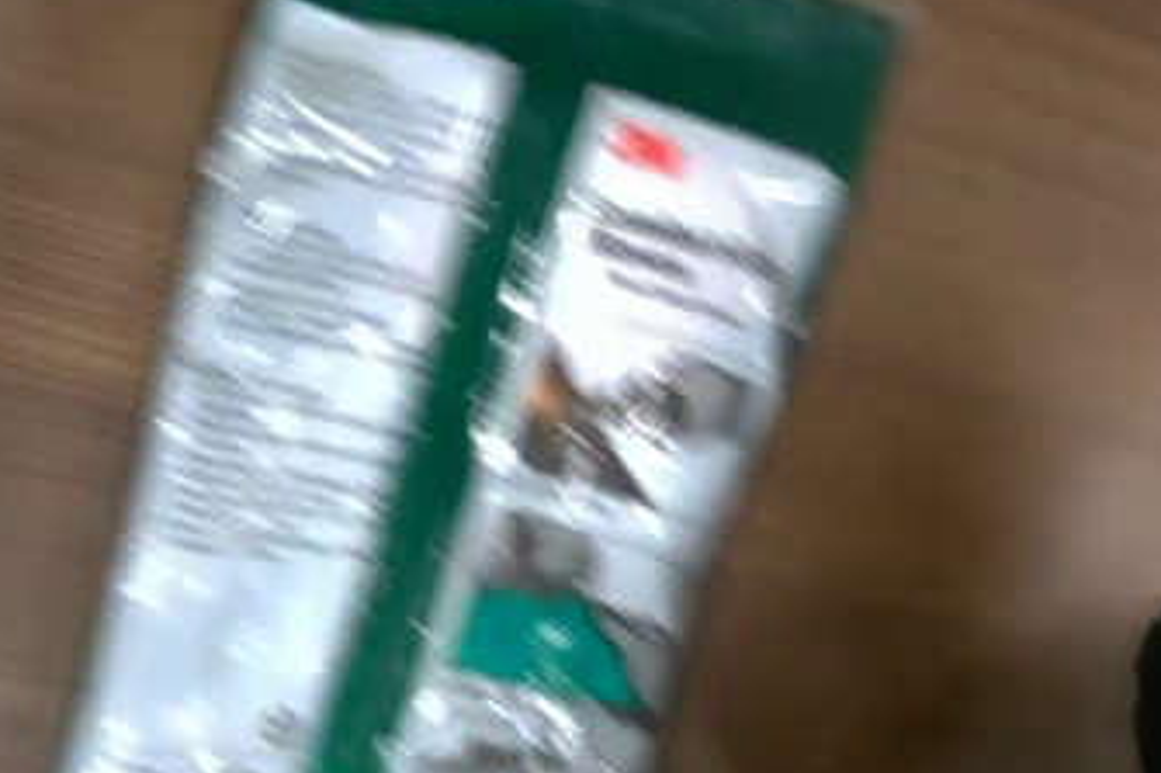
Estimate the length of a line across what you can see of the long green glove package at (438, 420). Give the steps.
True size ≈ 13.1 cm
Endpoints: (169, 336), (731, 513)
Size in the image = √((731 − 169)² + (513 − 336)²) = 589 px
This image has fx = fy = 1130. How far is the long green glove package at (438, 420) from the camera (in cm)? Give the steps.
Distance from the camera = focal length × true size / size in the image = 1130 × 13.1 / 589 = 25.1 cm
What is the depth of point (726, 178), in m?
0.25
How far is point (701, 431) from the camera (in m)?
0.25
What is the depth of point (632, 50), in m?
0.24
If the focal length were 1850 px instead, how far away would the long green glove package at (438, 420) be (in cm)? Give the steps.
Distance from the camera = focal length × true size / size in the image = 1850 × 13.1 / 589 = 41.1 cm
